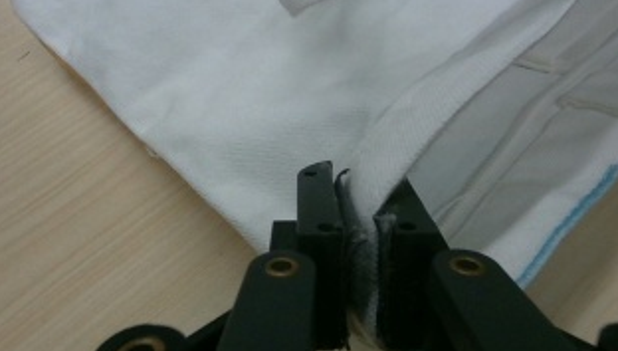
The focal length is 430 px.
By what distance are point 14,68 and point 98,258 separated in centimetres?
15.6

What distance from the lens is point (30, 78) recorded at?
0.249 meters

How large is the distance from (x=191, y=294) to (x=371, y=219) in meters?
0.098

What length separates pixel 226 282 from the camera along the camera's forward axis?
162mm

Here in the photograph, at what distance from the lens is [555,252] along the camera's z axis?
0.142 meters

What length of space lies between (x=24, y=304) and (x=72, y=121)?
0.096 m

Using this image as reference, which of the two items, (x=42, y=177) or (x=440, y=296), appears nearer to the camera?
(x=440, y=296)

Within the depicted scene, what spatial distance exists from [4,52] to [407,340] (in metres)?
0.301

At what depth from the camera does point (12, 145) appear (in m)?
0.221

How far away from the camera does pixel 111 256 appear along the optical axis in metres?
0.176

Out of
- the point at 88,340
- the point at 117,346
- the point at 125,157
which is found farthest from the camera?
the point at 125,157

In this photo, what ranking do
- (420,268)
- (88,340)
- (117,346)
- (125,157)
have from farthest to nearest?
1. (125,157)
2. (88,340)
3. (420,268)
4. (117,346)

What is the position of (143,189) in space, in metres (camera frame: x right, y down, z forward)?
(-0.074, 0.006, 0.192)

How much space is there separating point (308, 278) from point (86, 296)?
13.6 centimetres

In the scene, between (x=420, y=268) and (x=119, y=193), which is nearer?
(x=420, y=268)

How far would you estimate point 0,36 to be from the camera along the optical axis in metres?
0.277

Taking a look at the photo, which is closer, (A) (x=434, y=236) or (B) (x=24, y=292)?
(A) (x=434, y=236)

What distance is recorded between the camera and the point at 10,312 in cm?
16.9

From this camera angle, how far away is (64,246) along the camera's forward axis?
18.2cm

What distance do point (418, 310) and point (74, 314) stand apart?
142mm

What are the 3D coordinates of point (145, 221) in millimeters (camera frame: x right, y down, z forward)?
(-70, 19, 183)

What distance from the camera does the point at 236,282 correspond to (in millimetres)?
162

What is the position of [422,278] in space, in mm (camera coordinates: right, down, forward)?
(21, 19, 79)
